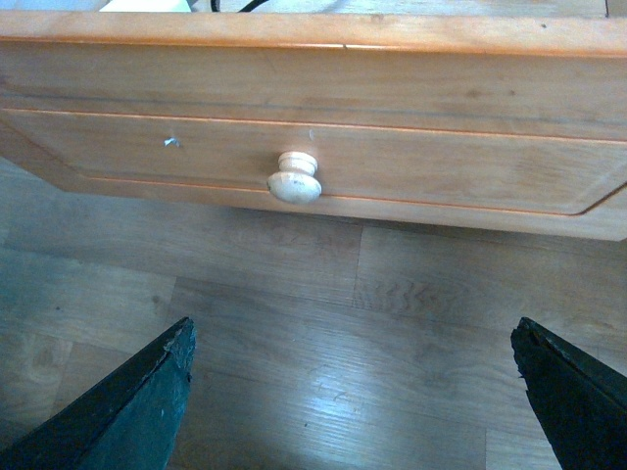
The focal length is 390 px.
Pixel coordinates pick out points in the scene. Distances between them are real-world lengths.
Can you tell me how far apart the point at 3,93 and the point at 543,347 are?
220 millimetres

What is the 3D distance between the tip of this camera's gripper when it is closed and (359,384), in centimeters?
40.8

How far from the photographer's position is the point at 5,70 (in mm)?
151

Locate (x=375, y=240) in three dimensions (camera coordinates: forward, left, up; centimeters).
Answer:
(52.3, -8.2, -0.1)

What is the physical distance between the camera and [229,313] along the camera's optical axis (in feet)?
1.726

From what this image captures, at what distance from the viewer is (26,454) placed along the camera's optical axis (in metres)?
0.055

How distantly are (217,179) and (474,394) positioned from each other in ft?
1.310

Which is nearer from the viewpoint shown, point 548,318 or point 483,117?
point 483,117

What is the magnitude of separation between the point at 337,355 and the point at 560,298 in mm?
282

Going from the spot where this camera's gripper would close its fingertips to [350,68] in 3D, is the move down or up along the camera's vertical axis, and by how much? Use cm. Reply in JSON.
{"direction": "up", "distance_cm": 7.8}

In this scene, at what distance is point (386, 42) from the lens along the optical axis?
0.116 m

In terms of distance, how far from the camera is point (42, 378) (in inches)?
21.16

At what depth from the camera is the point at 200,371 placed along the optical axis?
1.668 ft

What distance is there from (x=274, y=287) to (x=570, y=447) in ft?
1.502

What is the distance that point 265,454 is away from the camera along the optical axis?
46.5cm

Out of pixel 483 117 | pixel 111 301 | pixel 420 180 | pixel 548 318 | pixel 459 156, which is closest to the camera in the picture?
pixel 483 117

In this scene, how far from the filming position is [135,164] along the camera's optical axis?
0.216 m

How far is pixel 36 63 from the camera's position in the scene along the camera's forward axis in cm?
14.4

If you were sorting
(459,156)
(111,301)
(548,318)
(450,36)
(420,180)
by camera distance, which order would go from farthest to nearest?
(111,301) > (548,318) > (420,180) > (459,156) > (450,36)

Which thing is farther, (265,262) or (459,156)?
(265,262)

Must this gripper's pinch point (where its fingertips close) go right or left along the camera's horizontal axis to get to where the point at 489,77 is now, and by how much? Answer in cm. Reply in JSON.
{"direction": "right", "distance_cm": 4.7}

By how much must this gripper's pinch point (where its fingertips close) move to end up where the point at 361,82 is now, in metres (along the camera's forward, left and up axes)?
(0.030, -0.008, 0.075)

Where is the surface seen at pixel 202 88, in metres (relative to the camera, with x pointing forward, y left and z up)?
(0.145, 0.042, 0.056)

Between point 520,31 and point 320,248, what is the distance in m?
0.430

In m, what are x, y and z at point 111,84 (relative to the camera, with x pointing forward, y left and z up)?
(0.150, 0.079, 0.060)

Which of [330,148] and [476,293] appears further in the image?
[476,293]

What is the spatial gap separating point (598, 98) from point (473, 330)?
39.8 cm
